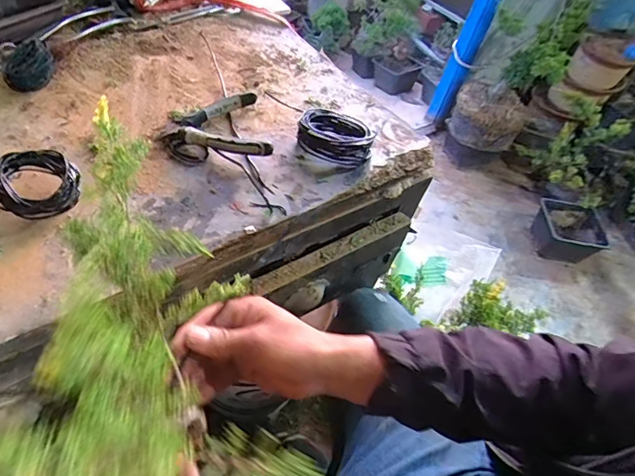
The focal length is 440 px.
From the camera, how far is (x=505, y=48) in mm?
1466

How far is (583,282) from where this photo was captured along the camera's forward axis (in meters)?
1.371

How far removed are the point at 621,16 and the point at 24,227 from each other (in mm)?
1871

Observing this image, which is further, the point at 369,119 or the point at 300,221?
the point at 369,119

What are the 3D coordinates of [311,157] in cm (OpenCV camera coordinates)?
(-0.8, -9.9, 54.3)

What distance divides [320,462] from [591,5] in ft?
4.957

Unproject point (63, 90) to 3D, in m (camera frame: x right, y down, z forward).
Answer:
(-0.340, -0.199, 0.561)

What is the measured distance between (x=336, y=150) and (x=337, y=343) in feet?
0.830

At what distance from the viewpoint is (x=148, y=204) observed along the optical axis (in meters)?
0.460

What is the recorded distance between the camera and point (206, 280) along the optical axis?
458 mm

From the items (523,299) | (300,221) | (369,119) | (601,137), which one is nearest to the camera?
(300,221)

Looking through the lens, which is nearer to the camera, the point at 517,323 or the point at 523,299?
the point at 517,323

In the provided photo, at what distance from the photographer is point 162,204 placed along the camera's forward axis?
46.5 cm

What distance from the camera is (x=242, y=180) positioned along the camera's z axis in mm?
501

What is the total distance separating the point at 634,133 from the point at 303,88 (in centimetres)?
155.3

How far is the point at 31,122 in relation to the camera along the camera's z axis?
51.3cm

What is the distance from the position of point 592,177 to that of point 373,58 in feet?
3.358

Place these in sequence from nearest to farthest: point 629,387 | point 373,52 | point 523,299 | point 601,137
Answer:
point 629,387
point 523,299
point 601,137
point 373,52

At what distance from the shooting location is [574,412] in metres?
0.362

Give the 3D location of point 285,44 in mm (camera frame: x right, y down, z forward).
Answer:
(-53, -311, 706)

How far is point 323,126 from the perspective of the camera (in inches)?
22.35

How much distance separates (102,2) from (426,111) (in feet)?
4.523

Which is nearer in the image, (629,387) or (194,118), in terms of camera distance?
(629,387)
